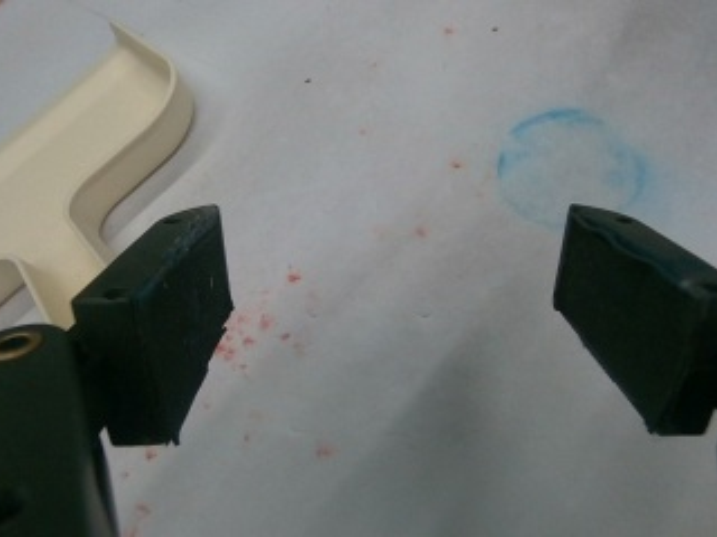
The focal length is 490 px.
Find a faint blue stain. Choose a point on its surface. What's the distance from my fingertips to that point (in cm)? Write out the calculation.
Where the fingertips would meet: pixel (389, 247), depth ≈ 10.8 cm
Faint blue stain: pixel (567, 162), depth ≈ 16.1 cm
Ahead = object depth − fingertip depth = 16.1 − 10.8 = 5.3 cm
Right of the fingertips ≈ 6.2 cm
Down from the fingertips ≈ -3.1 cm
Distance = √(ahead² + right² + down²) = √(5.3² + 6.2² + (-3.1)²) = 8.7 cm
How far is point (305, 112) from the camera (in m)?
0.205
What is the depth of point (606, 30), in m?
0.184
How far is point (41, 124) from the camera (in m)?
0.252
